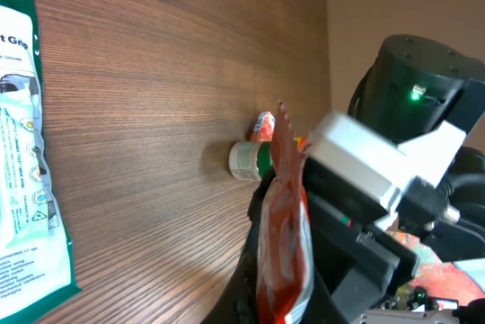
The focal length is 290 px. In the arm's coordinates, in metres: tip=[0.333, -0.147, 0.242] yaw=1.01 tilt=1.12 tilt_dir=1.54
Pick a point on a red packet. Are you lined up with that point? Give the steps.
Red packet: at (286, 265)
Spot straight below the gripper: (3, 210)
Error right in the picture ≈ -0.019 m, ignoring height (the point only appears right of the landing spot because of the viewpoint)
Error up in the picture ≈ 0.008 m, ignoring height (the point only appears below the landing spot because of the viewpoint)
Picture right, in the arm's axes = (cos(yaw), sin(yaw)) = (cos(1.01), sin(1.01)) = (0.532, 0.847)
Picture up, in the arm's axes = (-sin(yaw), cos(yaw)) = (-0.847, 0.532)
Move = error right × picture right + error up × picture up = -0.019 × (0.532, 0.847) + 0.008 × (-0.847, 0.532) = (-0.017, -0.012) m
Target = tip + move = (0.333, -0.147) + (-0.017, -0.012) = (0.316, -0.159) m
Distance to move = √((-0.017)² + (-0.012)²) = 0.021 m
Lined up (within 0.02 m)? 0.021 ≥ 0.02, so no
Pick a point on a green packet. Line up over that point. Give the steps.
Green packet: at (31, 271)
Spot straight below the gripper: (3, 210)
Error right in the picture ≈ 0.028 m
Error up in the picture ≈ -0.057 m
Picture right, in the arm's axes = (cos(yaw), sin(yaw)) = (cos(1.01), sin(1.01)) = (0.532, 0.847)
Picture up, in the arm's axes = (-sin(yaw), cos(yaw)) = (-0.847, 0.532)
Move = error right × picture right + error up × picture up = 0.028 × (0.532, 0.847) + (-0.057) × (-0.847, 0.532) = (0.063, -0.007) m
Target = tip + move = (0.333, -0.147) + (0.063, -0.007) = (0.396, -0.154) m
Distance to move = √(0.063² + (-0.007)²) = 0.063 m
Lined up to begin with (within 0.02 m)? 0.063 ≥ 0.02, so no
